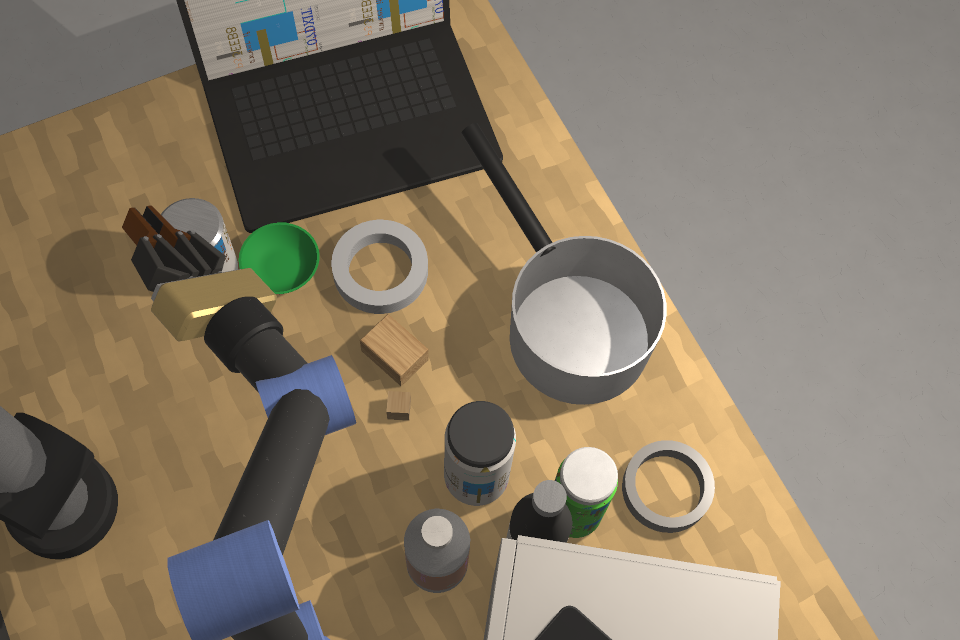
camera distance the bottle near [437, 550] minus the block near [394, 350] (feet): -0.6
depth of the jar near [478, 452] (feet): 3.7
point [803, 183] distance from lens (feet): 8.1
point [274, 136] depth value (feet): 4.7
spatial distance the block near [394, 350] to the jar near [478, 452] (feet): 0.7
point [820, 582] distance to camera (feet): 4.1
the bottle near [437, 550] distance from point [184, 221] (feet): 1.5
